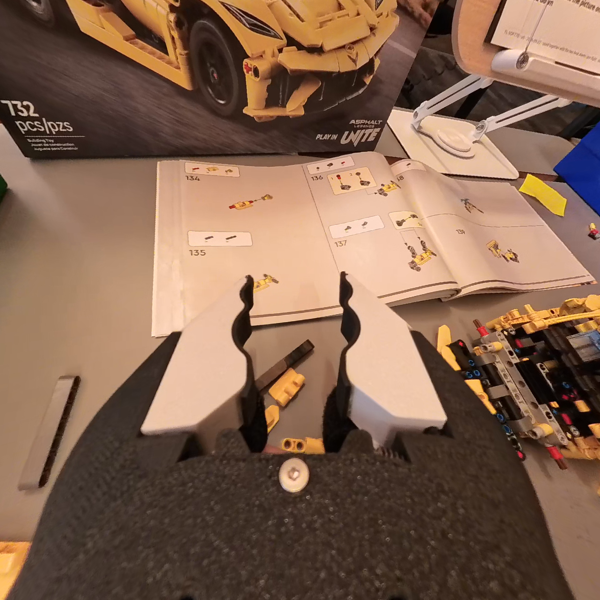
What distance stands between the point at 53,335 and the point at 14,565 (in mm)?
112

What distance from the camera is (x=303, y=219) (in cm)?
25.9

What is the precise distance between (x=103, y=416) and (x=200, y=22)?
0.898 feet

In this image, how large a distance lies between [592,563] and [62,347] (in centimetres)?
38.2

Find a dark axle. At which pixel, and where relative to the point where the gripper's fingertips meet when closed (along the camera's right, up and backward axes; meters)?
[285, 362], offset (-0.010, -0.059, -0.030)

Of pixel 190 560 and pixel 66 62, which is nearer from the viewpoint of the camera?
pixel 190 560

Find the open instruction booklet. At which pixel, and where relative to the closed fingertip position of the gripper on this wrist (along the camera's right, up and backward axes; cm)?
[259, 211], offset (-4.0, 7.5, -10.0)

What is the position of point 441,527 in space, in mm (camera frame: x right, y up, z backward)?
(24, -39, -43)

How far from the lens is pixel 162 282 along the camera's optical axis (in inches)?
7.65

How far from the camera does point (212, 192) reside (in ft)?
0.818

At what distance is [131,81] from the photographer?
0.203m

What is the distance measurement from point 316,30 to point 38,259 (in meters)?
0.295

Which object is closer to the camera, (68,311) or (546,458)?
(68,311)

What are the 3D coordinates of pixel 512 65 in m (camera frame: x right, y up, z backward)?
(0.215, 0.236, -0.254)

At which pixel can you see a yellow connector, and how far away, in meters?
(287,386), 0.176 meters

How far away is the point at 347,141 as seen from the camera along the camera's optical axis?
327 mm

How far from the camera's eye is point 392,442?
0.064 metres

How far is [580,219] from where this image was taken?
416 mm

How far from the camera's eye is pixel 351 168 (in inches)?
11.29

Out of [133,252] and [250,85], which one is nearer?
[133,252]
